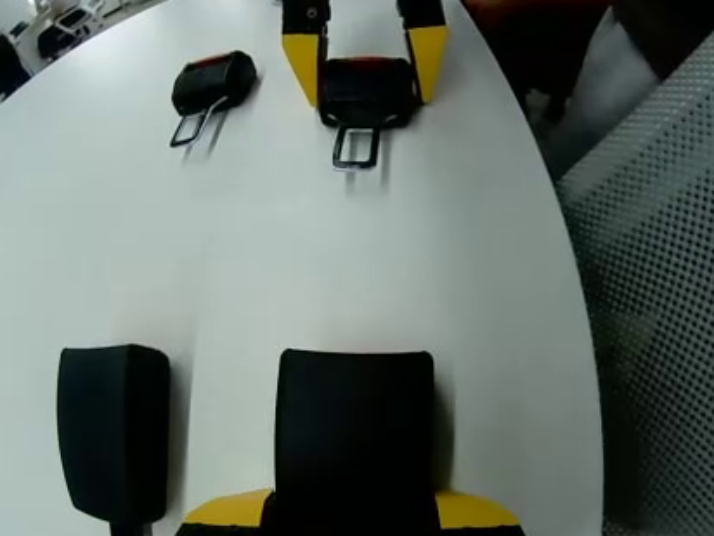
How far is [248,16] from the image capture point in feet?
0.99

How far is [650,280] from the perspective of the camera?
0.13 metres

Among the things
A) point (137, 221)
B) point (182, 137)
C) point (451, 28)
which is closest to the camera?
point (137, 221)

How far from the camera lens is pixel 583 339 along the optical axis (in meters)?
0.13

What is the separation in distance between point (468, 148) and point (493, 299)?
86 millimetres

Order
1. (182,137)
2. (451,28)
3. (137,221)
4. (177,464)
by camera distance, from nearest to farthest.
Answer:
(177,464) < (137,221) < (182,137) < (451,28)

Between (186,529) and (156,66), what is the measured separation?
14.63 inches

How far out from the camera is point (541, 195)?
166 millimetres

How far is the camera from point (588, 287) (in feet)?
0.52

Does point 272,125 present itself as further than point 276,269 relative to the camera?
Yes

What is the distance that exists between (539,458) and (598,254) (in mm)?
103

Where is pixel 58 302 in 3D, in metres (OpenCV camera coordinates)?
(-0.183, 0.014, 0.170)

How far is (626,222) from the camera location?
13.8 centimetres

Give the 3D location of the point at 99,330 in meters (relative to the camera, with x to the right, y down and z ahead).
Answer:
(-0.136, 0.029, 0.158)

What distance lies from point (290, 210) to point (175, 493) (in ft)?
0.46

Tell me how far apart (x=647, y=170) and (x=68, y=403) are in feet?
0.89

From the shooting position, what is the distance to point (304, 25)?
0.553 feet

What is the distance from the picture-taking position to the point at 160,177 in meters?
0.20

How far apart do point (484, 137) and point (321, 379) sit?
6.12 inches

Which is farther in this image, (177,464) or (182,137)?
(182,137)

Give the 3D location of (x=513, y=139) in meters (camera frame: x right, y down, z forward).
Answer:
(0.087, -0.074, 0.185)

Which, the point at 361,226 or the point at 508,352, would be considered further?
the point at 361,226

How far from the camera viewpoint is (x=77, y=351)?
0.394 feet
